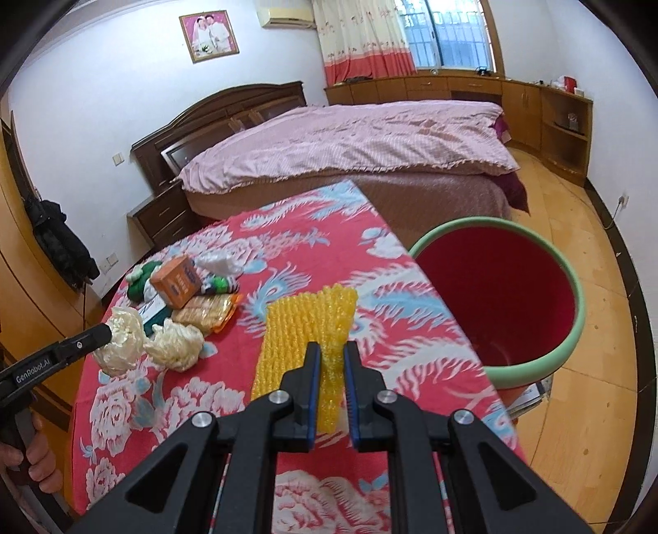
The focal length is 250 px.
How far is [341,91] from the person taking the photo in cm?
261.9

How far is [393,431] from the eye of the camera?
0.06m

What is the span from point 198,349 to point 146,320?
0.414 feet

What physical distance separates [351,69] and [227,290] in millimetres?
3513

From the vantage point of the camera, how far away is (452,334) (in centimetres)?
18.4

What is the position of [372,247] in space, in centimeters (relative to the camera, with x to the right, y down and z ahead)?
(5.0, -4.5, 29.1)

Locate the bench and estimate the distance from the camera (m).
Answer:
(288, 246), 0.340 m

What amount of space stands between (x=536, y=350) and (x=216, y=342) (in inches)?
17.60

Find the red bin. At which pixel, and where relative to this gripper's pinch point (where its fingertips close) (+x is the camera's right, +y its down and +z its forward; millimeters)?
[498,295], offset (277, -20, 221)

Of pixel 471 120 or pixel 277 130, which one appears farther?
pixel 277 130

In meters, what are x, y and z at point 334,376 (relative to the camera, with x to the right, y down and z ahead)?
(0.002, 0.044, 0.117)

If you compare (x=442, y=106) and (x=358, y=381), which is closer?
(x=358, y=381)

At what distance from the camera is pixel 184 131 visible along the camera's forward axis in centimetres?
159.2

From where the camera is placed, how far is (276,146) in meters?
1.30

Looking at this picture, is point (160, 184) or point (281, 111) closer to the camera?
point (160, 184)

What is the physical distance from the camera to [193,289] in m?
0.28

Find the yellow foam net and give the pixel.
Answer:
(304, 329)

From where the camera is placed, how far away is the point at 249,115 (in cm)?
196.3

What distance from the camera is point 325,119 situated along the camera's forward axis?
161.0 centimetres

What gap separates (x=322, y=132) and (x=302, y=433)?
155.2 centimetres
